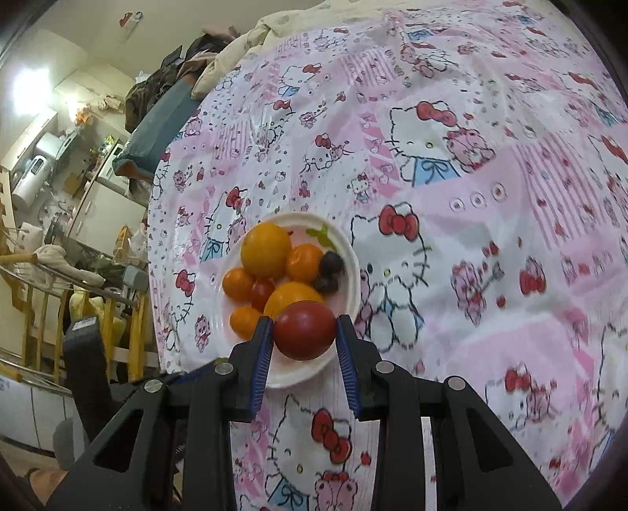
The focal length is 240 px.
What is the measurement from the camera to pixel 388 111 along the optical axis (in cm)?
26.7

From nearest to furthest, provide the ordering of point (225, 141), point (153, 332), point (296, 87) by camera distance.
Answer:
1. point (296, 87)
2. point (225, 141)
3. point (153, 332)

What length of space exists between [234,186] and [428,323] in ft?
1.19

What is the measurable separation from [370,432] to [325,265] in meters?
0.16

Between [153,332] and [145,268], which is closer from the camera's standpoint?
[153,332]

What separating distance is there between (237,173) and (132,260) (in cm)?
189.8

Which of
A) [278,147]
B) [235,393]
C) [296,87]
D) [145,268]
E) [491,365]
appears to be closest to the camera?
[235,393]

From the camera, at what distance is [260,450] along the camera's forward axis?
0.688 ft

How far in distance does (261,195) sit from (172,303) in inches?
8.79

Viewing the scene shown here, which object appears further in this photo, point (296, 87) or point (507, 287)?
point (296, 87)

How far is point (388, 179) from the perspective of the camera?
9.27 inches

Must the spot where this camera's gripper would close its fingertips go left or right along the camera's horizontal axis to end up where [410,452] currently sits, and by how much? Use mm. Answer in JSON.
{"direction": "right", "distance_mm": 24}

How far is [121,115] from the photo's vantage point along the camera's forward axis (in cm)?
189.4

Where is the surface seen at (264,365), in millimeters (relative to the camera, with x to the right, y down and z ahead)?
(-16, 41, 89)

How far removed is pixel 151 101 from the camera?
59.2 cm

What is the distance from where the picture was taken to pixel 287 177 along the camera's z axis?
32.0cm

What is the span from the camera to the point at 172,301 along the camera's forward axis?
0.35 m

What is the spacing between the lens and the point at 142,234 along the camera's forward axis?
170.9 centimetres

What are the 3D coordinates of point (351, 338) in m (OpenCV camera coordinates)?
(0.020, 0.032, 0.096)

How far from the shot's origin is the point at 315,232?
267mm

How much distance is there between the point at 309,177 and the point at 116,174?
47.2 cm

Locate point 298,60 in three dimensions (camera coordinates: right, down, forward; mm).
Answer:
(-14, -478, 429)

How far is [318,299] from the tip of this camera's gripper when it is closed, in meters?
0.09

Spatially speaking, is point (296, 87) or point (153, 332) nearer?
point (296, 87)

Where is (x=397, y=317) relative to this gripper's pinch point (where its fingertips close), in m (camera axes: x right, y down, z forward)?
(0.075, 0.009, 0.057)

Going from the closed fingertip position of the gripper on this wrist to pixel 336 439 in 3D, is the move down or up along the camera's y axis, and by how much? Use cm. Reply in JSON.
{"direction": "down", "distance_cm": 12.8}

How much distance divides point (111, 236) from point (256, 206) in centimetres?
241.4
